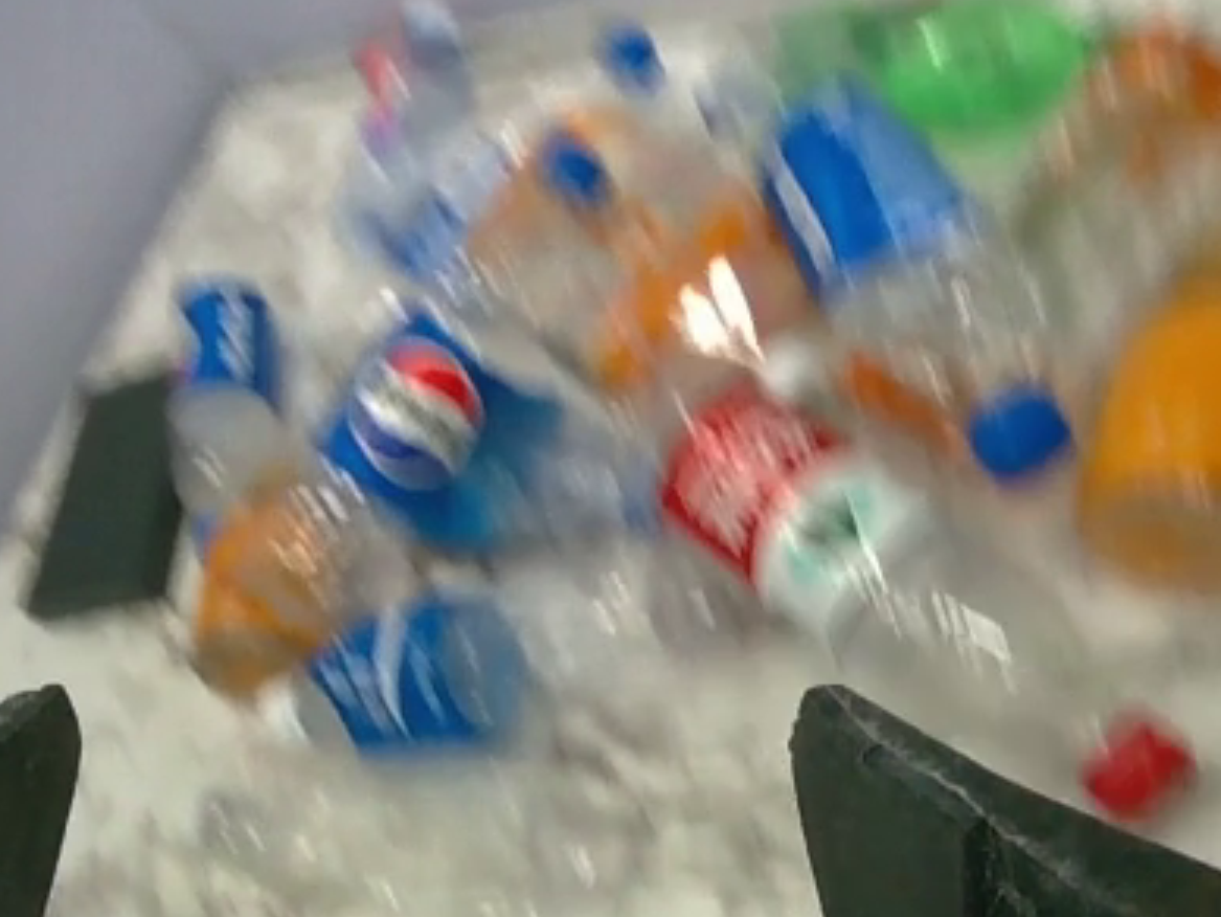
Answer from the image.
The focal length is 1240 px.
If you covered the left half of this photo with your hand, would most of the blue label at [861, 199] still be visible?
Yes
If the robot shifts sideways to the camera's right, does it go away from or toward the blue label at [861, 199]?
Toward
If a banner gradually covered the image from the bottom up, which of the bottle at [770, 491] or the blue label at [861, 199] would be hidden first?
The bottle
